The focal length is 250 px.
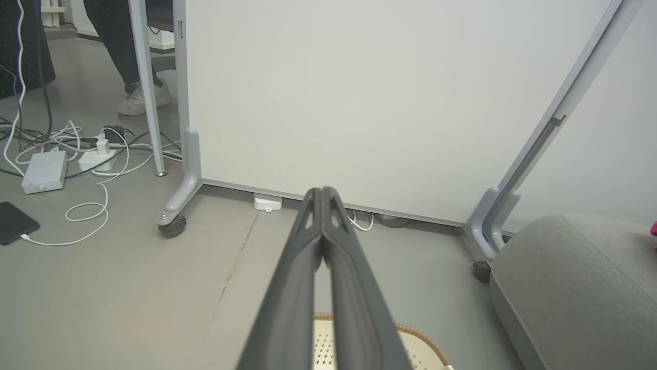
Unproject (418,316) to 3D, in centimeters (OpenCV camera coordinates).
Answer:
(22.8, 35.5, 63.1)

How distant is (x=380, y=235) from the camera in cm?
85.8

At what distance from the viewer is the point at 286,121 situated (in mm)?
693

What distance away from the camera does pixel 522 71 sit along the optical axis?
0.61 metres

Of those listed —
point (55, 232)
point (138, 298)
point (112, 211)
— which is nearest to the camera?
point (138, 298)

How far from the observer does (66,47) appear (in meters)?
2.12

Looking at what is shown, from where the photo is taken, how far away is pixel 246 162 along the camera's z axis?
0.76 metres

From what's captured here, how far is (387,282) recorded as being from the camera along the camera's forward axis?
2.295 feet

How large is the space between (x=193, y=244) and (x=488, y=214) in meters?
0.94

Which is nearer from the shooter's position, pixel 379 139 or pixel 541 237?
pixel 541 237

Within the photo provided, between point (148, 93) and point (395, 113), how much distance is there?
0.75 metres

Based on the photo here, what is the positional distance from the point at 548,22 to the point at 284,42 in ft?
2.04

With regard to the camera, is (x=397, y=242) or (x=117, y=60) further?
(x=117, y=60)

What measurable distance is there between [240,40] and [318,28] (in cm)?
18.9

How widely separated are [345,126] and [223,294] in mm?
524

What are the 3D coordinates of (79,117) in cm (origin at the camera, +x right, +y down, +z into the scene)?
(-121.7, -29.0, 116.3)

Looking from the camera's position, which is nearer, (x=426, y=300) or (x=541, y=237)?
(x=541, y=237)

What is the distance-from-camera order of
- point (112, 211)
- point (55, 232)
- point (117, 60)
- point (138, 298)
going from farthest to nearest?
point (117, 60), point (112, 211), point (55, 232), point (138, 298)

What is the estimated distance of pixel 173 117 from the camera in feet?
4.26

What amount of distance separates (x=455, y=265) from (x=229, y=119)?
2.719ft

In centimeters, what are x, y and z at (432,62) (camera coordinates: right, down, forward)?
(25.5, -28.3, 60.9)

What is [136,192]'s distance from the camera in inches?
31.19

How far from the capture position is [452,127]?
69.6 cm
